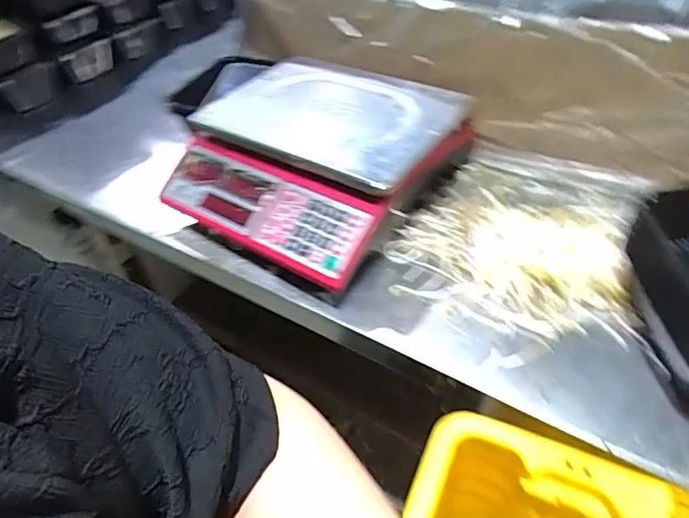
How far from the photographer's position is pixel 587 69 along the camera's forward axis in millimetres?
563

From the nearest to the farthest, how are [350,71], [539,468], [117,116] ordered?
[539,468] < [350,71] < [117,116]

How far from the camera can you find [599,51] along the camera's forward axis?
0.540m

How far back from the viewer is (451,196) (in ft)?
2.161

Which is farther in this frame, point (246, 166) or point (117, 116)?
point (117, 116)

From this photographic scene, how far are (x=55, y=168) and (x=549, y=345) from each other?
835 millimetres

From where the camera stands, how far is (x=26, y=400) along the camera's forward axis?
0.154 metres

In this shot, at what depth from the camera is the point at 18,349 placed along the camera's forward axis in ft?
0.487

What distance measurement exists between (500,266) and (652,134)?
0.233 meters

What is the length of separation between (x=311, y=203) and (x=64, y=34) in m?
0.875

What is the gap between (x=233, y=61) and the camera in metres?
0.881

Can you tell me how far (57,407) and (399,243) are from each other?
47.6 centimetres

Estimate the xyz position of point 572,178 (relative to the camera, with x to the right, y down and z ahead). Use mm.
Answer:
(299, -105, 655)

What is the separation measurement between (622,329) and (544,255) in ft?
0.340

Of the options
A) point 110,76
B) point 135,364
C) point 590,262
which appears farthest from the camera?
point 110,76

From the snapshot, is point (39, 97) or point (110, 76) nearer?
point (39, 97)

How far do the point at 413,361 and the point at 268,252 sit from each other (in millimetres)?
204

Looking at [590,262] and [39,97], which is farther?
[39,97]

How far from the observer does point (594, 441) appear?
1.388 ft

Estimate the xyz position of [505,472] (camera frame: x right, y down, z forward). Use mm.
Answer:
(121, 160, 373)

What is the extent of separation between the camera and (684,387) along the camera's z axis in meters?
0.444

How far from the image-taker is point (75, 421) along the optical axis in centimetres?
16.6

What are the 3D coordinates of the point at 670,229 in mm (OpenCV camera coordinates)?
(314, -29, 480)
